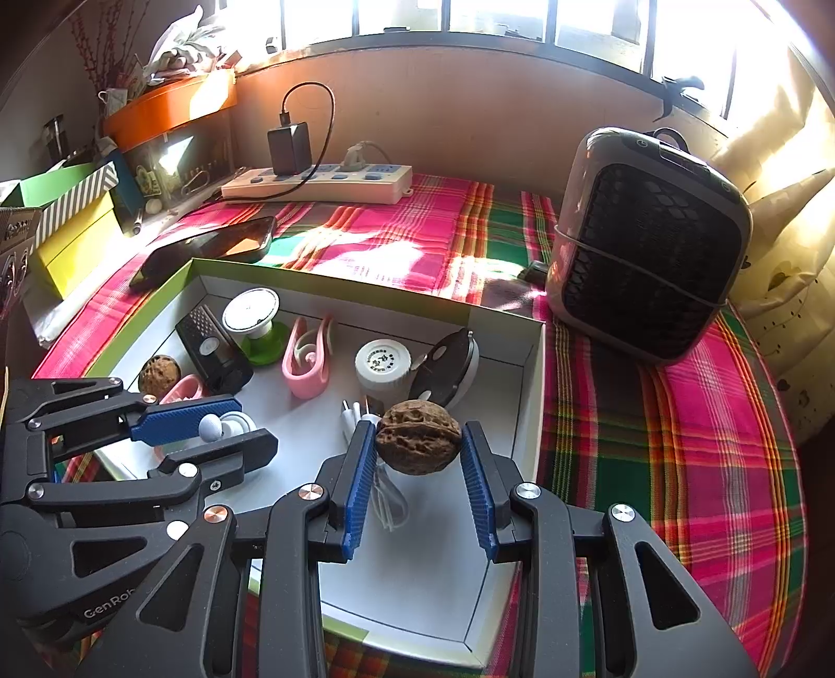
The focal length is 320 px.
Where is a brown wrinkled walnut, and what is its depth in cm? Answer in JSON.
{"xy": [418, 438], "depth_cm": 10.6}
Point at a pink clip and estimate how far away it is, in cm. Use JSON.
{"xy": [306, 365], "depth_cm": 15.6}
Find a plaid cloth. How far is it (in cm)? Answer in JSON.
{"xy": [677, 455], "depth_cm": 13.3}
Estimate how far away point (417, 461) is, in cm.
10.4
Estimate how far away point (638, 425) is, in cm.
14.8
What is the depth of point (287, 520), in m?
0.066
